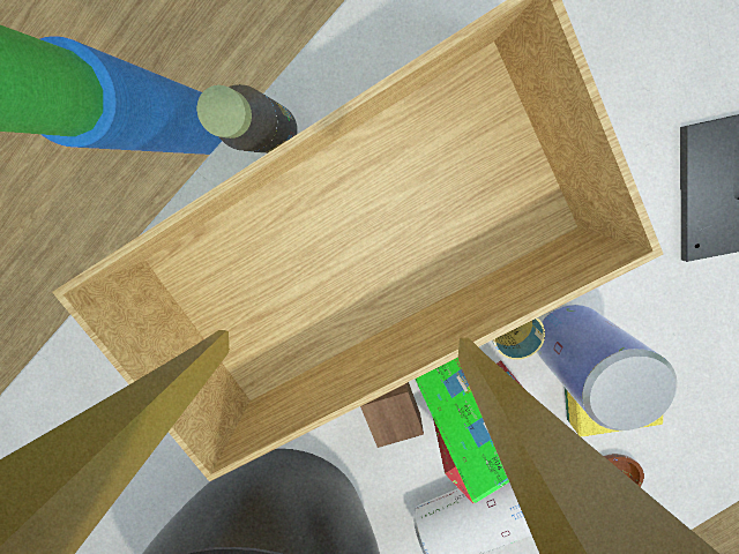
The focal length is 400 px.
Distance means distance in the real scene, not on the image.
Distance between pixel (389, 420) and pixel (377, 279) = 147 mm
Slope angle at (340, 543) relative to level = 83°
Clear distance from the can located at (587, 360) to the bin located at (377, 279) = 63 mm
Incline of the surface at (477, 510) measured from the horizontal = 57°
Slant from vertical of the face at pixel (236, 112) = 90°
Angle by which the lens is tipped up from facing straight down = 16°
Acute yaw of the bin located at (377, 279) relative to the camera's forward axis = 55°
